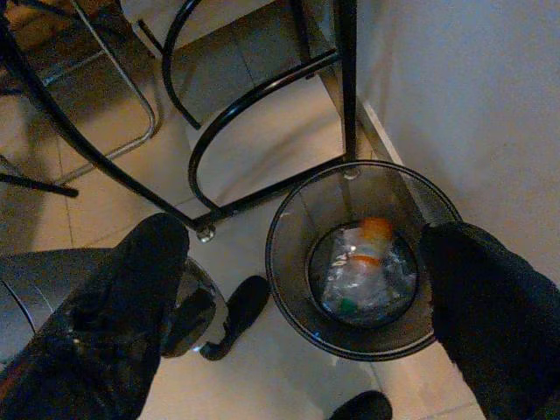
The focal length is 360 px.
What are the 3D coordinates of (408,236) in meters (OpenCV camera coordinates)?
(0.225, 0.054, 0.622)

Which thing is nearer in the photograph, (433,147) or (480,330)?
(480,330)

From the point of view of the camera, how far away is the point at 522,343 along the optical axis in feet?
0.208

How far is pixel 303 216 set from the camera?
1.876 ft

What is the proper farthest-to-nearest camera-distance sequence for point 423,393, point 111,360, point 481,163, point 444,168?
point 423,393, point 444,168, point 481,163, point 111,360

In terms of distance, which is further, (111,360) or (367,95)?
(367,95)

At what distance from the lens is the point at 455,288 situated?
8.3cm

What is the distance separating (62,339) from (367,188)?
554mm

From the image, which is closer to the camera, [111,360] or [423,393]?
[111,360]

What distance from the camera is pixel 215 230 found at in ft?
2.625

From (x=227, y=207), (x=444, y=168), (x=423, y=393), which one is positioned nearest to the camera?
(x=444, y=168)

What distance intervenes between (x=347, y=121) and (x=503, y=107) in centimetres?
25.5

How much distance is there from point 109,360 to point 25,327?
0.210 metres

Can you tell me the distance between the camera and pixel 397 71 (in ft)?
1.718

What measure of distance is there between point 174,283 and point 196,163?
452 mm

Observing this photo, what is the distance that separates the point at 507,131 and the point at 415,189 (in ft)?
0.621

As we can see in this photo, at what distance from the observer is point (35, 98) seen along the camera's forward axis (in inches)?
13.67

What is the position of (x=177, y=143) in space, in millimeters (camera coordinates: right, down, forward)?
(-265, -160, 911)

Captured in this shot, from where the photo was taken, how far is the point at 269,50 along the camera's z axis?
3.021 ft

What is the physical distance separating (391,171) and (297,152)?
26.9 centimetres

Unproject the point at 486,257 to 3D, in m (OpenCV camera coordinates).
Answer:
(0.044, 0.011, 0.074)

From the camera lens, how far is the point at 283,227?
20.01 inches

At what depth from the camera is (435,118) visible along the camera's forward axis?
1.525ft
